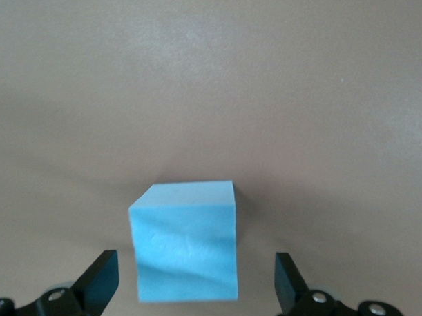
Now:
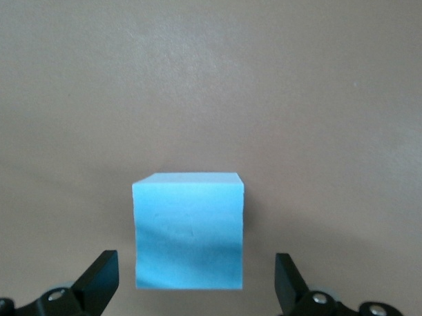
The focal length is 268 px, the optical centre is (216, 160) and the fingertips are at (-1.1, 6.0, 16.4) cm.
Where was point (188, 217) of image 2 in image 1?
[183, 236]
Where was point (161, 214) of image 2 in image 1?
[158, 235]
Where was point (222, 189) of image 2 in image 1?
[215, 209]
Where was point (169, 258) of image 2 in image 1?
[167, 274]
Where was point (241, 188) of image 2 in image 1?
[233, 208]
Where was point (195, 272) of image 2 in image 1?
[192, 286]
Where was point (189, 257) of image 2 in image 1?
[186, 273]
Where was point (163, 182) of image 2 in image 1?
[158, 203]
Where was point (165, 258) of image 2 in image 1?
[164, 275]
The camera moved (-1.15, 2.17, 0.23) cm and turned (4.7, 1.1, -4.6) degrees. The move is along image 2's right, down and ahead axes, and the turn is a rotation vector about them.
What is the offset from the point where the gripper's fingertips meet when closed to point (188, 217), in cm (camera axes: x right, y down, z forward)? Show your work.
In image 1: (183, 236)
Lens distortion: small
Without the rotation = (183, 236) rotated by (-4.7, -1.1, 4.6) degrees = (170, 257)
Parallax in y = 257 − 217 = 40 px
Pixels from centre = 257 − 160 = 97 px
Depth = (focal length × move down − pixels from centre × move ahead) / parallax = (268 × 2.17 − 97 × 0.23) / 40 = (581.56 − 22.31) / 40 = 559.25 / 40 = 14.0 cm
Right of the camera = (x − centre x) × depth / focal length = (188 − 216) × 14.0 / 268 = -1.5 cm
Down from the camera = (y − centre y) × depth / focal length = (217 − 160) × 14.0 / 268 = 3.0 cm
From the fingertips = (right, down, depth) − fingertips = (-1.5, 3.0, 14.0) − (-1.1, 6.0, 16.4) = (-0.4, -3.0, -2.4) cm
Would the fingertips close on that exact spot? no
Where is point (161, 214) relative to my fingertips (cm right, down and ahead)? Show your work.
In image 1: (158, 235)
Lens distortion: small
Without the rotation = (158, 235) rotated by (-4.7, -1.1, 4.6) degrees = (144, 254)
Parallax in y = 254 − 214 = 40 px
Pixels from centre = 254 − 160 = 94 px
Depth = (focal length × move down − pixels from centre × move ahead) / parallax = (268 × 2.17 − 94 × 0.23) / 40 = (581.56 − 21.62) / 40 = 559.94 / 40 = 14.0 cm
Right of the camera = (x − centre x) × depth / focal length = (161 − 216) × 14.0 / 268 = -2.9 cm
Down from the camera = (y − centre y) × depth / focal length = (214 − 160) × 14.0 / 268 = 2.8 cm
From the fingertips = (right, down, depth) − fingertips = (-2.9, 2.8, 14.0) − (-1.1, 6.0, 16.4) = (-1.8, -3.2, -2.4) cm
Would the fingertips close on that exact spot? no
